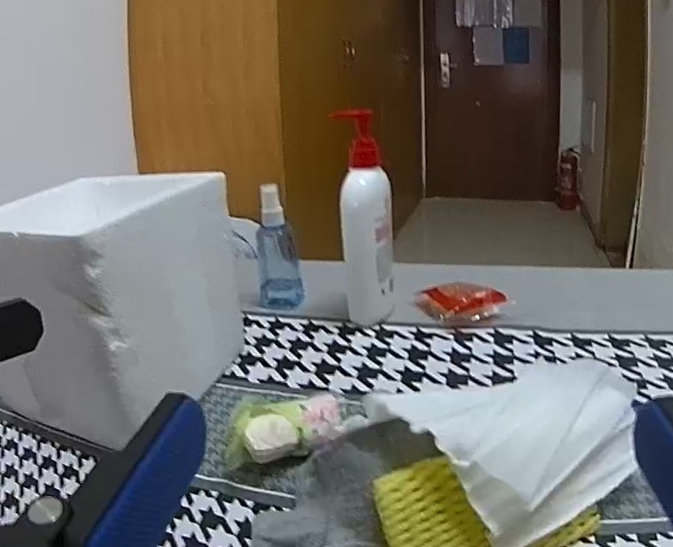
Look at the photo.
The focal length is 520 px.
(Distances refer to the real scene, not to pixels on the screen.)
**How far is point 221,222 away from point 236,152?**
49.3 in.

**which one closer to camera, point 514,130 or point 63,463?**
Point 63,463.

**Check whether the distance from the camera to point 2,242 exceeds 20 in. Answer yes or no.**
No.

**Tell me if point 221,222 is beyond 30 in from the camera. Answer yes or no.**
No.

